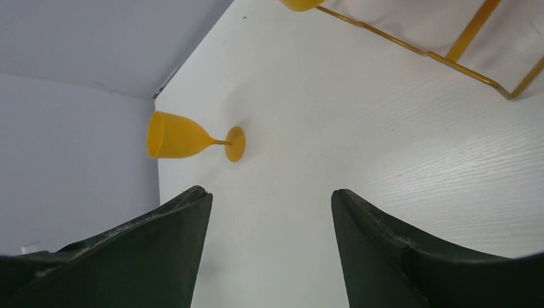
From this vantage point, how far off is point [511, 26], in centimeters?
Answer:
Depth: 27.1 cm.
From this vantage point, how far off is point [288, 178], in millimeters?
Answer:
Roughly 490 mm from the viewpoint.
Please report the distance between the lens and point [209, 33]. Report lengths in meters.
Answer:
It's roughly 0.745 m from the lens.
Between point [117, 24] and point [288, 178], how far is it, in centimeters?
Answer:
That's roughly 59.4 cm.
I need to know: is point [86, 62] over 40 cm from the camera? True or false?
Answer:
true
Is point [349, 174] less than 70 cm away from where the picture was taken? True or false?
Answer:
true
